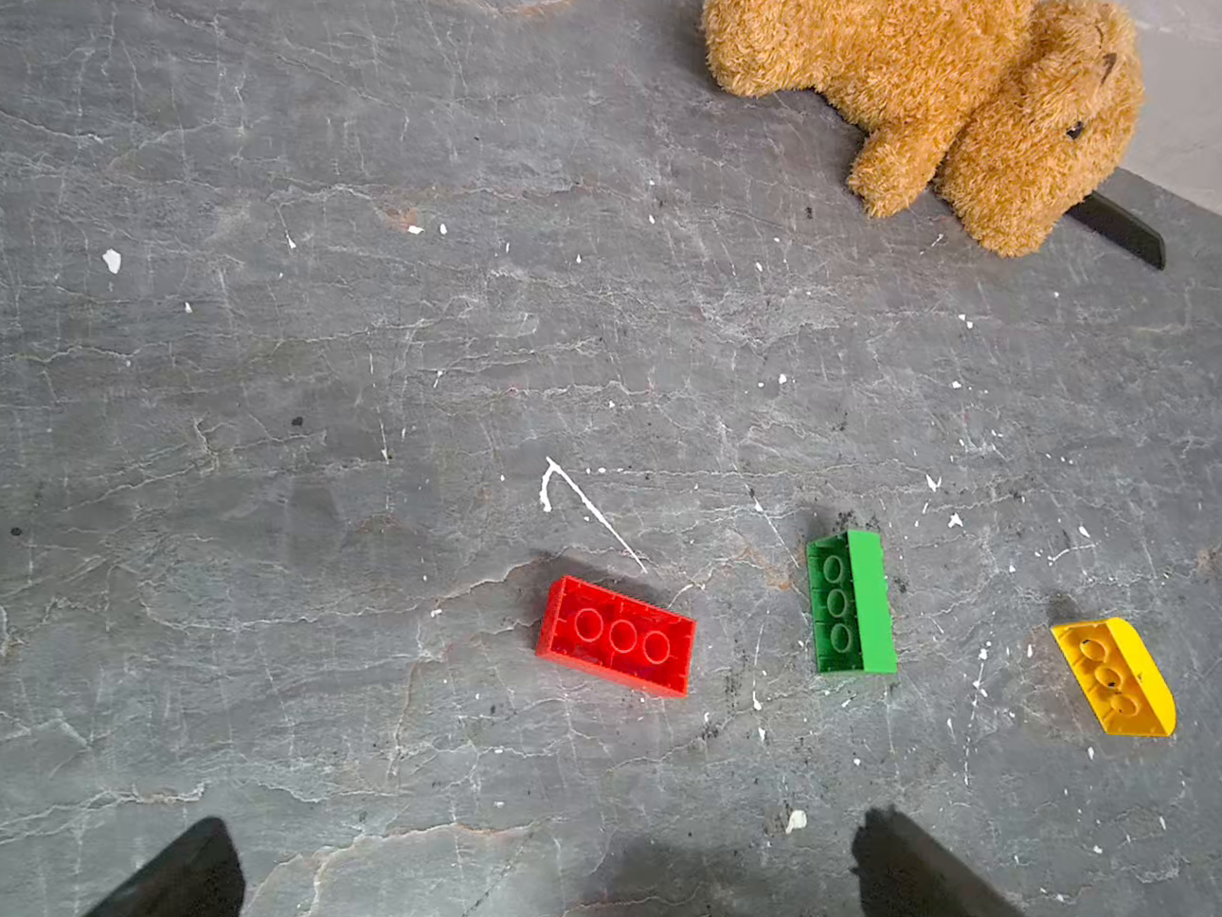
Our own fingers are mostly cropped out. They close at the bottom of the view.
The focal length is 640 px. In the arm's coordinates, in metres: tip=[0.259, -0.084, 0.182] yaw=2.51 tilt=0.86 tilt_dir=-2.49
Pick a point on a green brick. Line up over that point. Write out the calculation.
Green brick: at (853, 623)
Going straight down, the gripper lands at: (414, 793)
Gap right in the image ≈ 0.202 m
Gap up in the image ≈ 0.067 m
Image right, in the arm's axes = (cos(yaw), sin(yaw)) = (cos(2.51), sin(2.51)) = (-0.807, 0.590)
Image up, in the arm's axes = (-sin(yaw), cos(yaw)) = (-0.590, -0.807)
Move = gap right × image right + gap up × image up = 0.202 × (-0.807, 0.590) + 0.067 × (-0.590, -0.807) = (-0.203, 0.065) m
Goal = tip + move = (0.259, -0.084) + (-0.203, 0.065) = (0.056, -0.019) m
Distance to move = √((-0.203)² + 0.065²) = 0.213 m
Lined up before moving (within 0.02 m)? 0.213 ≥ 0.02, so no
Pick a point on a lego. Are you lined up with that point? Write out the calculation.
Lego: at (606, 635)
Going straight down, the gripper lands at: (414, 793)
Gap right in the image ≈ 0.073 m
Gap up in the image ≈ 0.057 m
Image right, in the arm's axes = (cos(yaw), sin(yaw)) = (cos(2.51), sin(2.51)) = (-0.807, 0.590)
Image up, in the arm's axes = (-sin(yaw), cos(yaw)) = (-0.590, -0.807)
Move = gap right × image right + gap up × image up = 0.073 × (-0.807, 0.590) + 0.057 × (-0.590, -0.807) = (-0.093, -0.003) m
Goal = tip + move = (0.259, -0.084) + (-0.093, -0.003) = (0.166, -0.087) m
Distance to move = √((-0.093)² + (-0.003)²) = 0.093 m
Lined up (within 0.02 m)? 0.093 ≥ 0.02, so no
